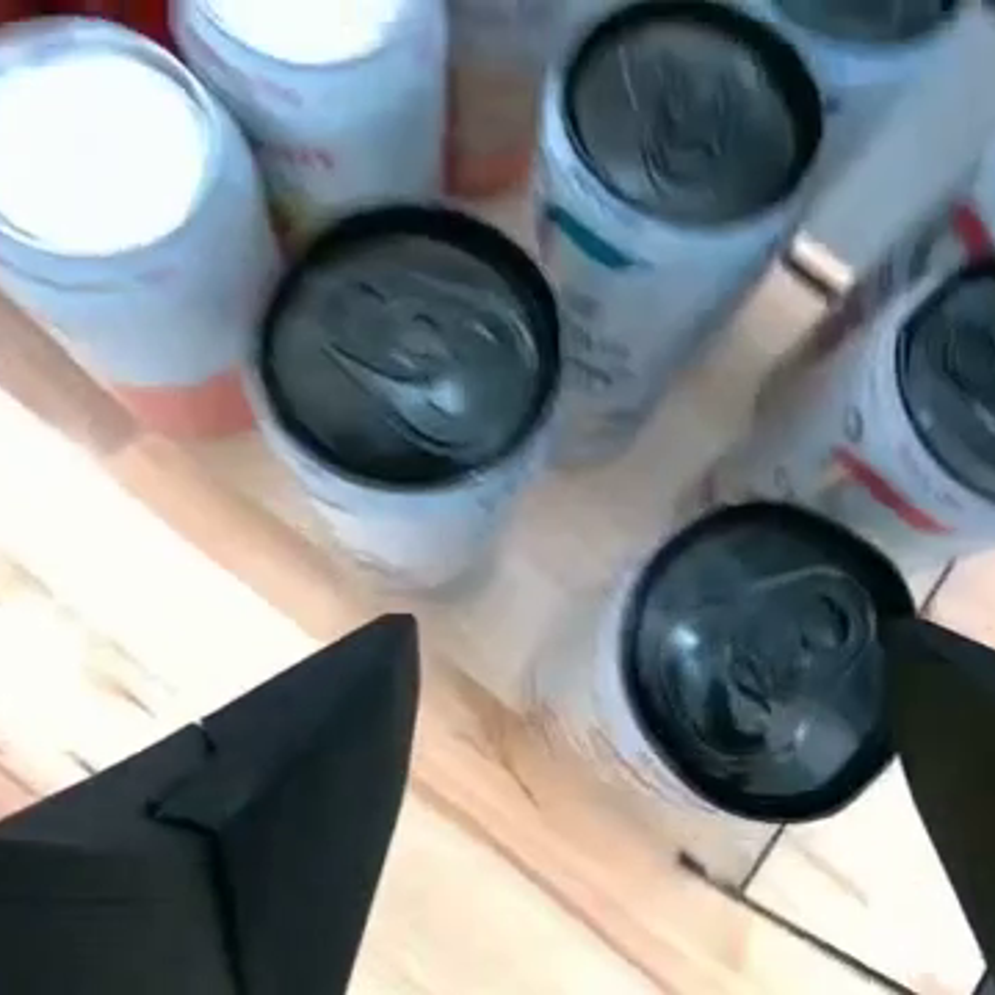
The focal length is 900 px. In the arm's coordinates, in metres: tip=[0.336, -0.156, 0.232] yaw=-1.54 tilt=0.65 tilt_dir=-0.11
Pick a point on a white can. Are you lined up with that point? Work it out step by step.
White can: at (324, 70)
Where the gripper would land if lowered vertically: (607, 684)
Offset right in the picture ≈ -0.061 m
Offset up in the picture ≈ 0.136 m
Picture right, in the arm's axes = (cos(yaw), sin(yaw)) = (cos(-1.54), sin(-1.54)) = (0.031, -1.000)
Picture up, in the arm's axes = (-sin(yaw), cos(yaw)) = (1.000, 0.031)
Move = offset right × picture right + offset up × picture up = -0.061 × (0.031, -1.000) + 0.136 × (1.000, 0.031) = (0.134, 0.065) m
Goal = tip + move = (0.336, -0.156) + (0.134, 0.065) = (0.470, -0.091) m
Distance to move = √(0.134² + 0.065²) = 0.149 m
Lined up (within 0.02 m)? 0.149 ≥ 0.02, so no
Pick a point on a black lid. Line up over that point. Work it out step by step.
Black lid: at (766, 595)
Where the gripper would land if lowered vertically: (607, 684)
Offset right in the picture ≈ 0.027 m
Offset up in the picture ≈ 0.015 m
Picture right, in the arm's axes = (cos(yaw), sin(yaw)) = (cos(-1.54), sin(-1.54)) = (0.031, -1.000)
Picture up, in the arm's axes = (-sin(yaw), cos(yaw)) = (1.000, 0.031)
Move = offset right × picture right + offset up × picture up = 0.027 × (0.031, -1.000) + 0.015 × (1.000, 0.031) = (0.016, -0.027) m
Goal = tip + move = (0.336, -0.156) + (0.016, -0.027) = (0.352, -0.183) m
Distance to move = √(0.016² + (-0.027)²) = 0.031 m
Already lined up (within 0.02 m)? 0.031 ≥ 0.02, so no
